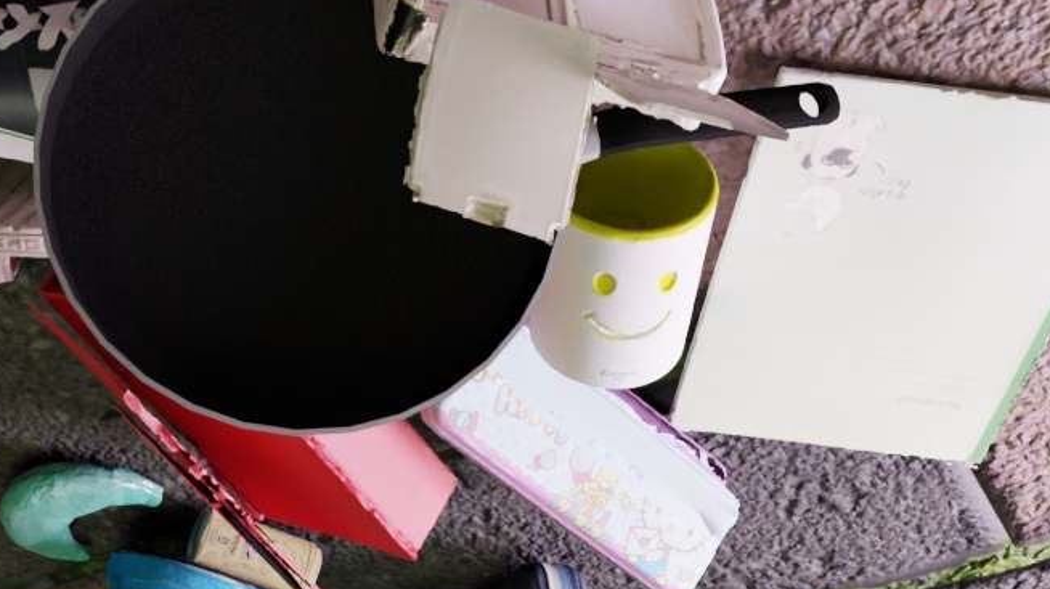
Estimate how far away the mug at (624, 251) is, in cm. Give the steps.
Opposite edges: (663, 145), (605, 389)
Physical span ≈ 12.3 cm
Apparent span = √((663 - 605)² + (389 - 145)²) = 251 px
Focal length ≈ 1470 px
Depth = focal length · physical span / apparent span = 1470 · 12.3 / 251 = 72.0 cm
